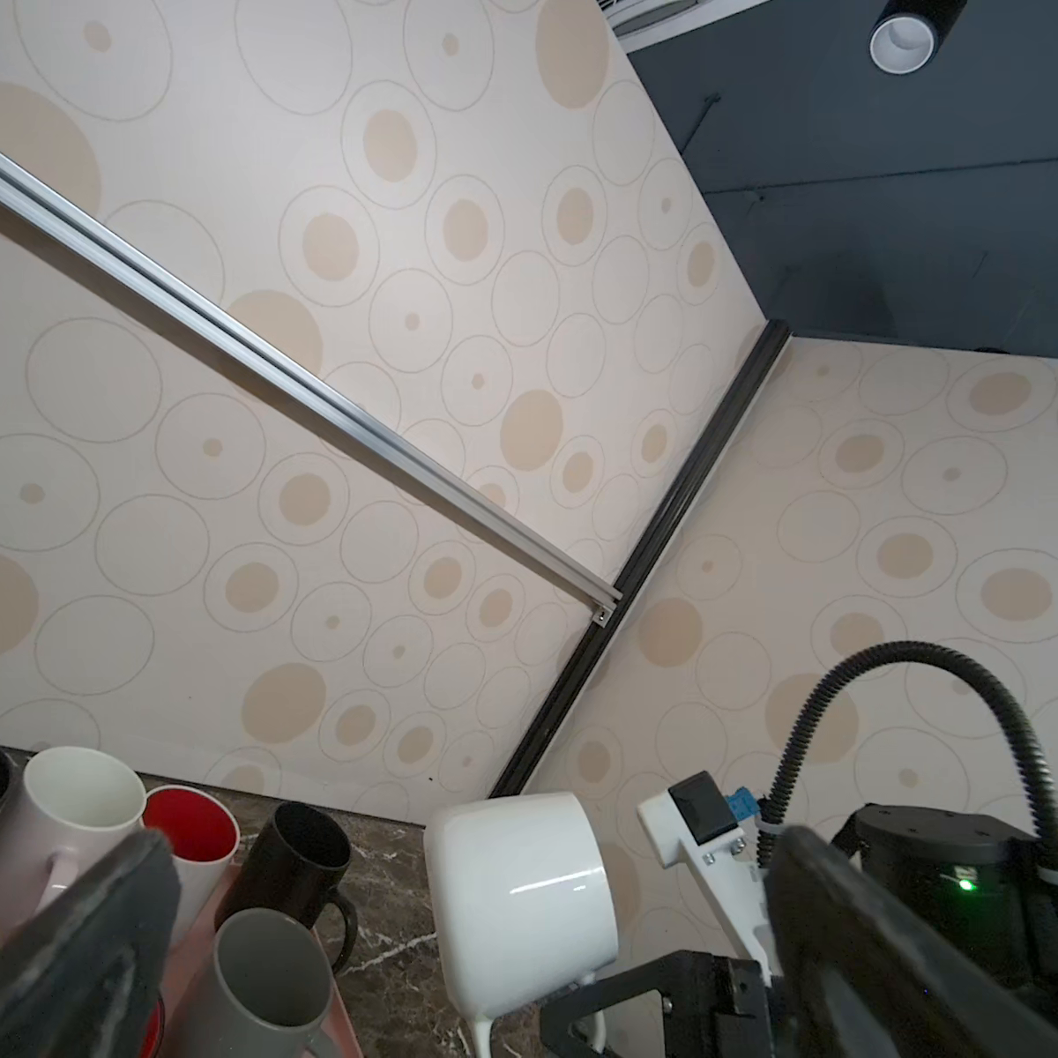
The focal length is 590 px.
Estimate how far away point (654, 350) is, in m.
0.869
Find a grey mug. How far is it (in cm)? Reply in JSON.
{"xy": [265, 975], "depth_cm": 39.3}
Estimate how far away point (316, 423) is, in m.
0.648
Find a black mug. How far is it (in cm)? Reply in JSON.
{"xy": [289, 872], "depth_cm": 49.2}
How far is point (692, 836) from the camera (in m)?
0.315
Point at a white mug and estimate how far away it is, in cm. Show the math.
Position in the image: (524, 909)
Edges: (437, 938), (613, 905)
Apparent size = √((613 - 437)² + (938 - 905)²) = 179 px
True size ≈ 8.8 cm
Depth = focal length × true size / apparent size = 590 × 8.8 / 179 = 29.0 cm
